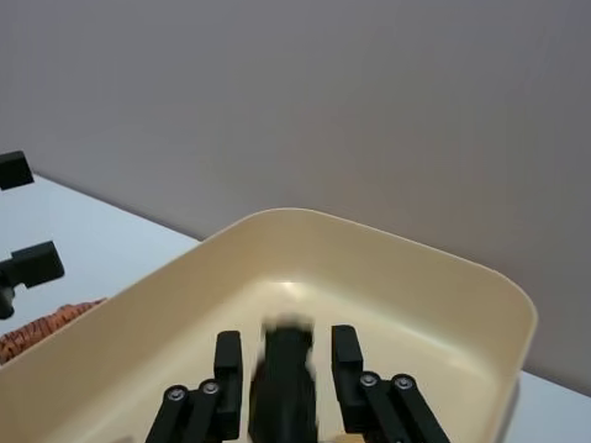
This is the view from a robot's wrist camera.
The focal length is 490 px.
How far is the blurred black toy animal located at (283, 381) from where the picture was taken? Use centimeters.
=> 14.8
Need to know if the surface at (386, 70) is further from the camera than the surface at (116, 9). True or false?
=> false
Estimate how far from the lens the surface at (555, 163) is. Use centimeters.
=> 32.4
